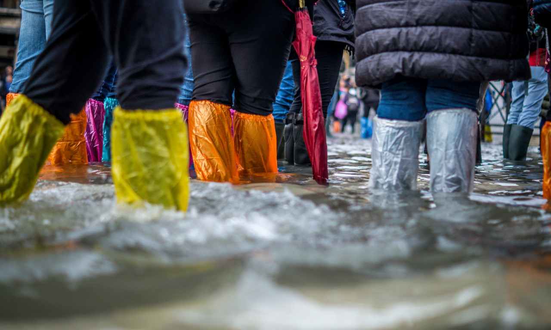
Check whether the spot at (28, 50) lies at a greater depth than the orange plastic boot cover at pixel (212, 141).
Yes
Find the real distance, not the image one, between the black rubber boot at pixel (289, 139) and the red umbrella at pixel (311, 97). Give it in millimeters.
It's about 938 millimeters.
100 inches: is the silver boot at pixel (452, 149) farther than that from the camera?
No
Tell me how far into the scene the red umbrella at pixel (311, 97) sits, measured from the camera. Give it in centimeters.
Its depth is about 245.6 centimeters.
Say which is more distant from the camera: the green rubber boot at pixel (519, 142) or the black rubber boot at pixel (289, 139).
The more distant is the green rubber boot.
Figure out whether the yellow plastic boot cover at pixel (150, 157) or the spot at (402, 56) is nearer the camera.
The yellow plastic boot cover at pixel (150, 157) is closest.
